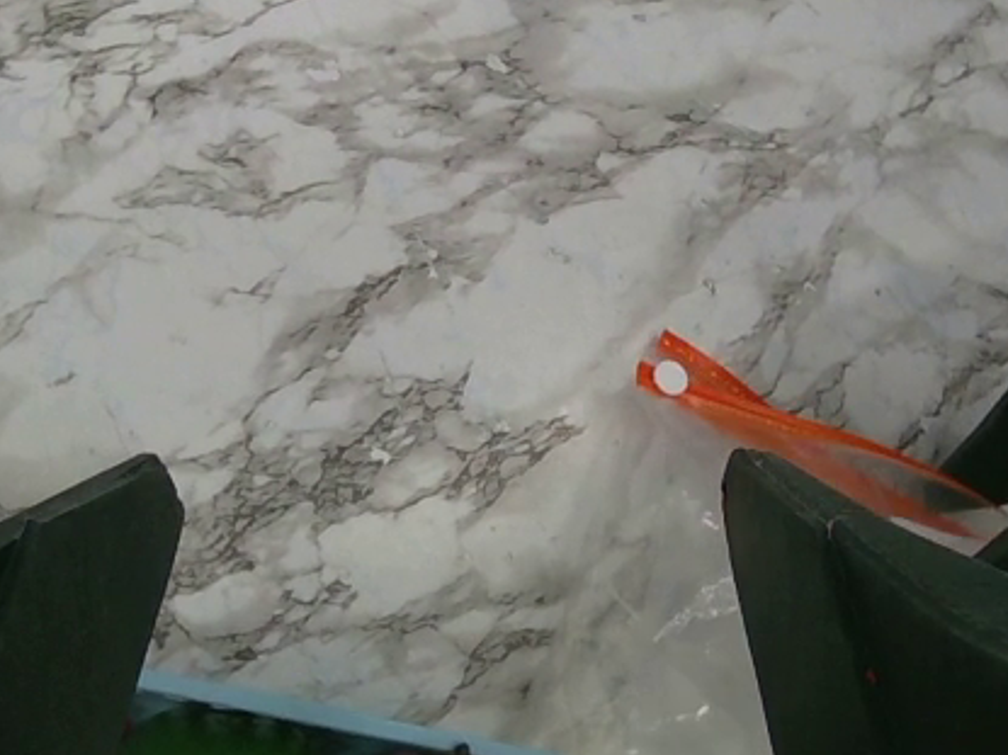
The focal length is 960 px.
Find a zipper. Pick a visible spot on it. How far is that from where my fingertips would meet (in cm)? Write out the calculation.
Where the fingertips would meet: pixel (448, 473), depth ≈ 14.9 cm
Zipper: pixel (802, 443), depth ≈ 44.8 cm
Ahead = object depth - fingertip depth = 44.8 - 14.9 = 29.9 cm
Right of the fingertips ≈ 15.2 cm
Down from the fingertips ≈ 2.3 cm
Distance = √(ahead² + right² + down²) = √(29.9² + 15.2² + 2.3²) = 33.6 cm
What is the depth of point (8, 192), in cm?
38.4
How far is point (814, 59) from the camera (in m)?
0.533
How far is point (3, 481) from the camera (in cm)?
35.2
